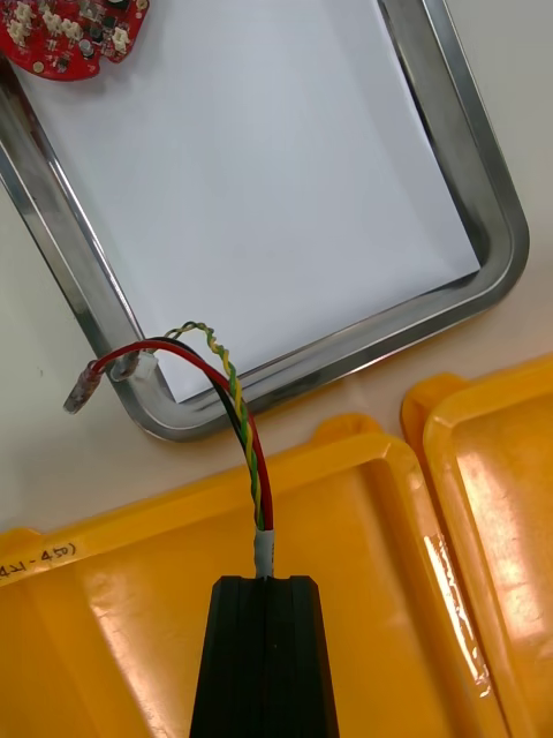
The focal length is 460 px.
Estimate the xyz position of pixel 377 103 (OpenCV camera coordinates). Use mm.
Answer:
(66, -159, 270)

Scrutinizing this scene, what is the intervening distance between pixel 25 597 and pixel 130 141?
324 millimetres

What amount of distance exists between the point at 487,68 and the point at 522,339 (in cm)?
16.7

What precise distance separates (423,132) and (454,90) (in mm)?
29

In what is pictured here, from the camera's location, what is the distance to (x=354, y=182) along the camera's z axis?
278 mm

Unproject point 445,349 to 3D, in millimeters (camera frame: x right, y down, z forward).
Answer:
(117, -12, 299)

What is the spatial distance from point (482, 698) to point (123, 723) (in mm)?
266

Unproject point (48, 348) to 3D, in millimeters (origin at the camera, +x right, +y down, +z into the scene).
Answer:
(-145, -13, 301)

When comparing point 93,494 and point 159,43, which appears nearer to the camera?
point 159,43

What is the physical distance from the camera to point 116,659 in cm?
34.0

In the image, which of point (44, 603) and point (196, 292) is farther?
point (44, 603)

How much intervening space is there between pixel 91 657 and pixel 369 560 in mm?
222

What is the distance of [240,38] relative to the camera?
0.264m

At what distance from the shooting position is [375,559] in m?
0.323

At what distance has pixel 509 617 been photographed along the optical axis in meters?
0.328

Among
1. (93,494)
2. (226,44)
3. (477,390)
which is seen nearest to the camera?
(477,390)

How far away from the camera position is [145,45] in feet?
0.872

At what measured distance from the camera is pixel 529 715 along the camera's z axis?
0.269m

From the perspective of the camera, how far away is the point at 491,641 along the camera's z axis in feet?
0.850

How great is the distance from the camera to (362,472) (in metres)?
0.312

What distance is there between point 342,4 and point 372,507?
0.315m

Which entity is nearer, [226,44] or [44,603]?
[226,44]

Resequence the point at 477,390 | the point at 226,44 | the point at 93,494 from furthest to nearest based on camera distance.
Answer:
the point at 93,494
the point at 226,44
the point at 477,390
